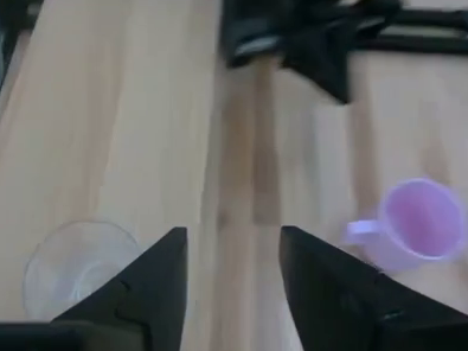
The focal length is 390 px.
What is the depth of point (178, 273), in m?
0.081
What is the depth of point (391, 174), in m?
0.508
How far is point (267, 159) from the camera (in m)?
0.514
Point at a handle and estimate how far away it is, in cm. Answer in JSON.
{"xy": [359, 229], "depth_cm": 39.6}
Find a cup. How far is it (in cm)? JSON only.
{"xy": [415, 235], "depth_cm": 43.1}
